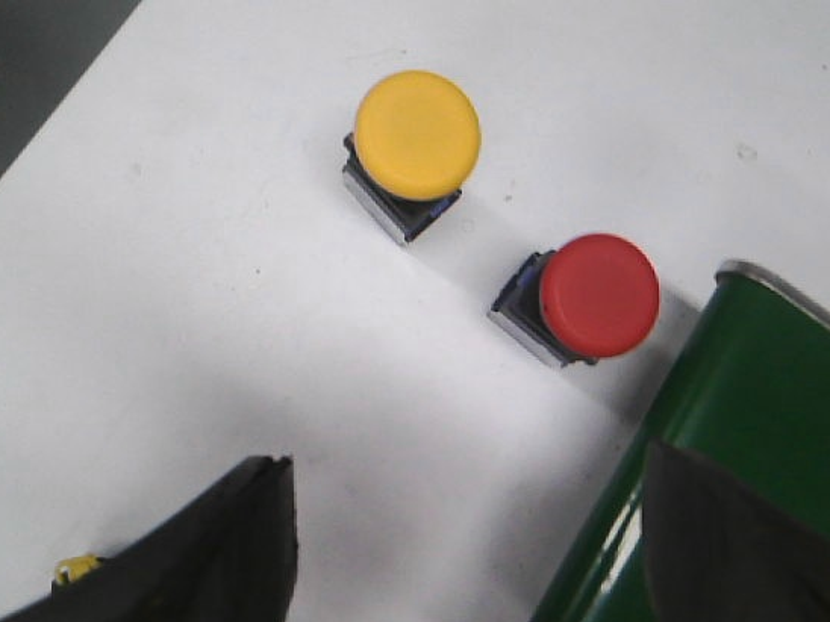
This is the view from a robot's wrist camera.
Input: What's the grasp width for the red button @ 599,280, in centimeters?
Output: About 3.8 centimeters.
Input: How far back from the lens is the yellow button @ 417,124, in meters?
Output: Around 0.225 meters.
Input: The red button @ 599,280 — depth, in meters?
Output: Around 0.233 meters.
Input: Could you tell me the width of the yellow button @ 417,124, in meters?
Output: 0.038 meters or so.
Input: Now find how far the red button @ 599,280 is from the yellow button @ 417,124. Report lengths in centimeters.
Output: They're about 7.3 centimeters apart.
